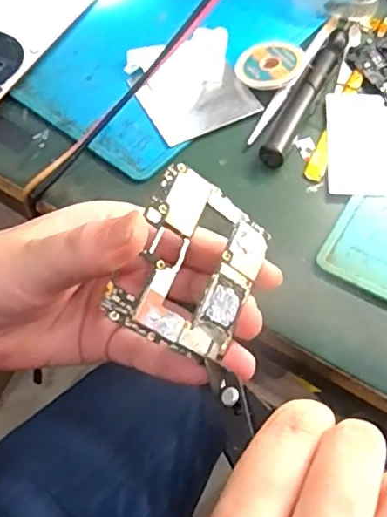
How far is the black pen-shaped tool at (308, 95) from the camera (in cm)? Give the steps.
Edge pixels: (345, 25), (265, 165)
Real span across the view ~ 10.5 cm
Span in the image = sqrt((345 - 265)**2 + (165 - 25)**2) = 161 px
Focal length ~ 560 px
Distance from the camera = focal length * real span / span in the image = 560 * 10.5 / 161 = 36.5 cm
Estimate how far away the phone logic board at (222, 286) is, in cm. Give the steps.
Edge pixels: (215, 185), (142, 336)
Real span across the view ~ 6.7 cm
Span in the image = sqrt((215 - 142)**2 + (336 - 185)**2) = 168 px
Distance from the camera = focal length * real span / span in the image = 560 * 6.7 / 168 = 22.3 cm
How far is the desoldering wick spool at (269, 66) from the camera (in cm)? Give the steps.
Edge pixels: (234, 66), (303, 66)
Real span across the view ~ 4.6 cm
Span in the image = 303 - 234 = 69 px
Distance from the camera = focal length * real span / span in the image = 560 * 4.6 / 69 = 37.3 cm
